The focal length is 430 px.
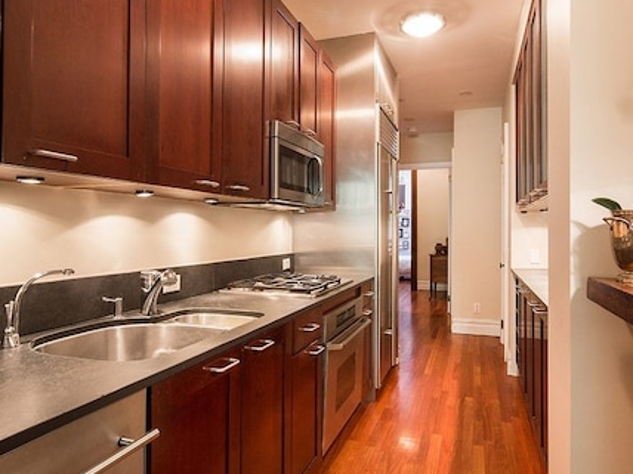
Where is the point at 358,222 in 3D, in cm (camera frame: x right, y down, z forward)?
(32, -11, 324)

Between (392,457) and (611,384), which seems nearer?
(611,384)

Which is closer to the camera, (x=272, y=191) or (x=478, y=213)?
(x=272, y=191)

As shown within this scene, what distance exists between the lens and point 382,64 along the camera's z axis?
359cm

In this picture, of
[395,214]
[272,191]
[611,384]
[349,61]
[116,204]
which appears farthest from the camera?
[395,214]

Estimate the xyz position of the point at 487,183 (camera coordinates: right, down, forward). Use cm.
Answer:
(214, -67, 534)

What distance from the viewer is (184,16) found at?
1593mm

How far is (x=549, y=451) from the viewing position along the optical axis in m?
1.85

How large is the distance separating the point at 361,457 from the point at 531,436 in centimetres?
111

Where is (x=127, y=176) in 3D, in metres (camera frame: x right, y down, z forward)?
(-0.60, -0.19, 1.35)

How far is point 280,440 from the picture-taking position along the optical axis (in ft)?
5.65

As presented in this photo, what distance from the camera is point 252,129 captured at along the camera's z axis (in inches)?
81.5

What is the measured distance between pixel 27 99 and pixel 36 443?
2.61 feet

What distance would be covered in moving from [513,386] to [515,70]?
264 centimetres

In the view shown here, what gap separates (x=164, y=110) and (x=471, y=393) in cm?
304

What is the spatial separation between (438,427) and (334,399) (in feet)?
2.81

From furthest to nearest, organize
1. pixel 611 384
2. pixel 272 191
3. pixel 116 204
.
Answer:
pixel 272 191
pixel 116 204
pixel 611 384

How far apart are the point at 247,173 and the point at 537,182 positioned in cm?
162

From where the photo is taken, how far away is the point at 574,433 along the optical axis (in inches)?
56.7

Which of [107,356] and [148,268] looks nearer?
[107,356]

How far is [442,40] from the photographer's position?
344 cm

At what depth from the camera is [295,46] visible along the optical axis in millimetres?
2540

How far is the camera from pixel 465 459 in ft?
7.78
